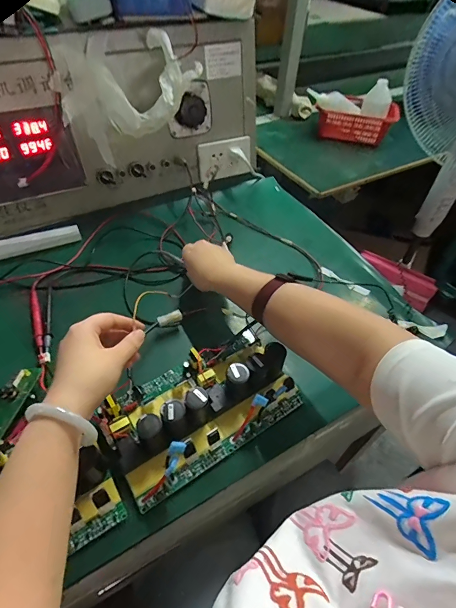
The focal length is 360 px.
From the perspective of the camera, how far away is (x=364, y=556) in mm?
267

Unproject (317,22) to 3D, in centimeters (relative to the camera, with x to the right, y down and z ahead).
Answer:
(45.9, -144.6, 186.5)

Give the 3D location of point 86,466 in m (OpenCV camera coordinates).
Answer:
(-0.151, 0.174, 0.390)

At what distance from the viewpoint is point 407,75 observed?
2.423 ft

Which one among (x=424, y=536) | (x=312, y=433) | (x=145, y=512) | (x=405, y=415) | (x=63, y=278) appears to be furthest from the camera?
(x=63, y=278)

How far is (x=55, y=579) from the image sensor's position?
0.264 metres

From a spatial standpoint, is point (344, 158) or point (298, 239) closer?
point (298, 239)

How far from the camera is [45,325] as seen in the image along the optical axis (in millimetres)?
538

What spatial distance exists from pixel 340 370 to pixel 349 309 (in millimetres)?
67

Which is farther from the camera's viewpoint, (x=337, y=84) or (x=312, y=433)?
(x=337, y=84)

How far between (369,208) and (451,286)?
0.467 metres

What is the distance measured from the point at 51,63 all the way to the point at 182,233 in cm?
33.5

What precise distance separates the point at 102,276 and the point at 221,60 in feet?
1.438

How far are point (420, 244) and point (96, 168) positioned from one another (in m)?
1.150

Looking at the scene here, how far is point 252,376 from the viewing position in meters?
0.465

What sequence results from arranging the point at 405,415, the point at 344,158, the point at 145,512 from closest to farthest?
the point at 405,415
the point at 145,512
the point at 344,158

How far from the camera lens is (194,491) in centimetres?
41.9

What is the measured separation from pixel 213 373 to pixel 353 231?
3.611ft

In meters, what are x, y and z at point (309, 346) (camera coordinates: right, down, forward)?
(0.092, 0.047, 0.409)

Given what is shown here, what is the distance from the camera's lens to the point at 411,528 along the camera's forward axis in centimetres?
25.3

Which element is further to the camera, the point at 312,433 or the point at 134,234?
the point at 134,234

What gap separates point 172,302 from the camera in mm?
569

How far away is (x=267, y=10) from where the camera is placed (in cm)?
123.8
